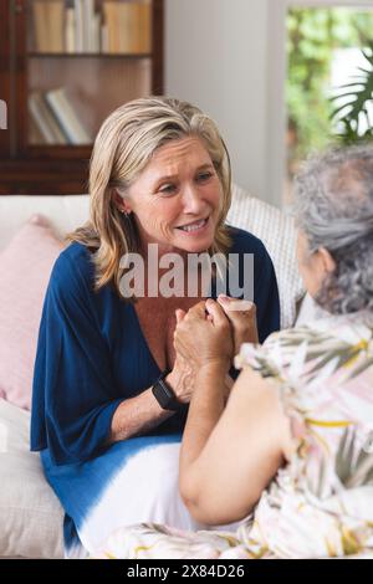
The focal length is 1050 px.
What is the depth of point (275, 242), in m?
2.84
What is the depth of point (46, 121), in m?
4.34
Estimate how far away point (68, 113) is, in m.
4.38
